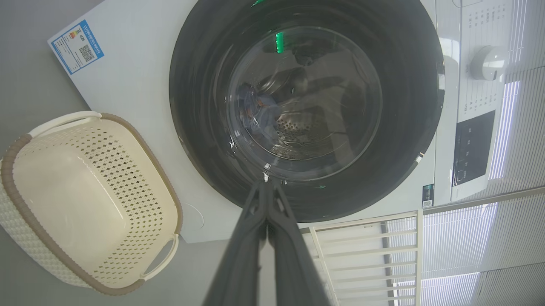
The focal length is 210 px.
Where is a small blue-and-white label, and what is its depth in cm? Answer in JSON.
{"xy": [76, 47], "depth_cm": 39.1}
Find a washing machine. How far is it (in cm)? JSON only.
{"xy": [292, 92], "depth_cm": 39.7}
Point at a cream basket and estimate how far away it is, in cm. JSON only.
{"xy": [91, 208], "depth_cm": 41.6}
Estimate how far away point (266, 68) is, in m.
0.378
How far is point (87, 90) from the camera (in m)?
0.430
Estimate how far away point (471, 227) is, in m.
1.272
